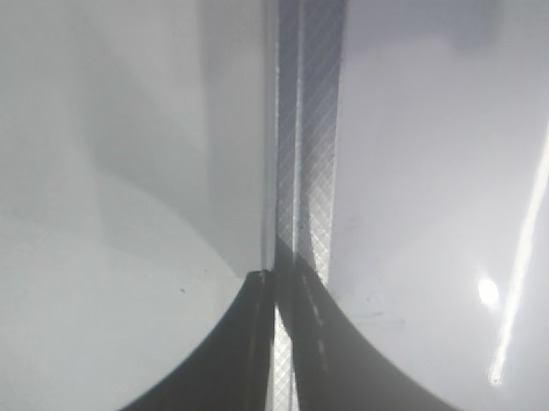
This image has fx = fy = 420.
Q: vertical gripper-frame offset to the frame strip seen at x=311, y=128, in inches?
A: up 2.0
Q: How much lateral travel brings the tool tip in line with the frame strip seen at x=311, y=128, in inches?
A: right 0.3
